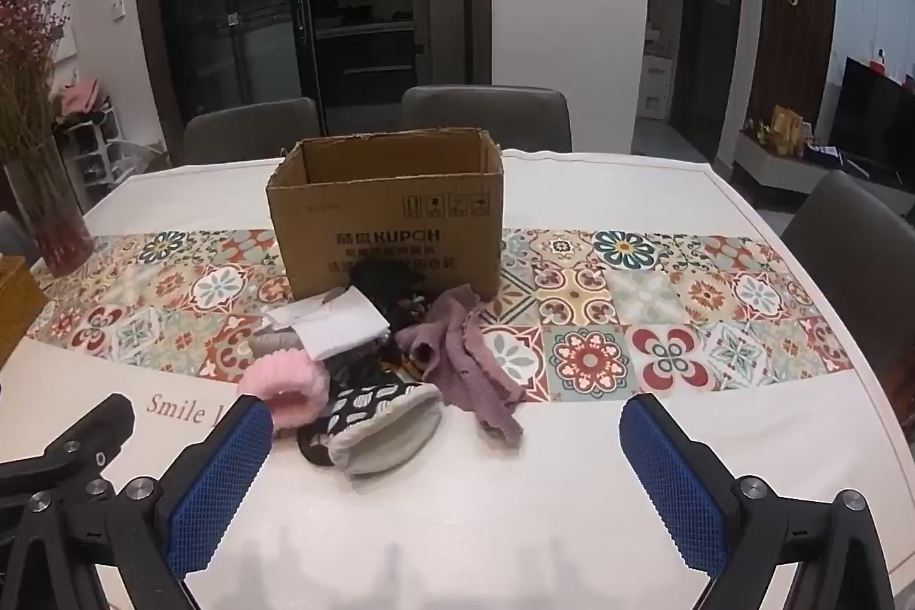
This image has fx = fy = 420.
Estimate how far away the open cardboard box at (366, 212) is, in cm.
41.8
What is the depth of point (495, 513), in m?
0.288
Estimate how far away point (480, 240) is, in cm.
42.3
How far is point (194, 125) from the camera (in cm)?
85.8
